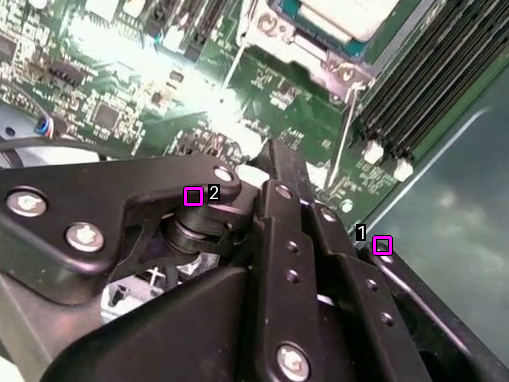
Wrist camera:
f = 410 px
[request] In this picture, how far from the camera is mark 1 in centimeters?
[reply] 13.2 centimetres.
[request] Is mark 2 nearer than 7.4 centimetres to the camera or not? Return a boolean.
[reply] False
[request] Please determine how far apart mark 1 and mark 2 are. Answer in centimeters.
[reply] 6.4 centimetres.
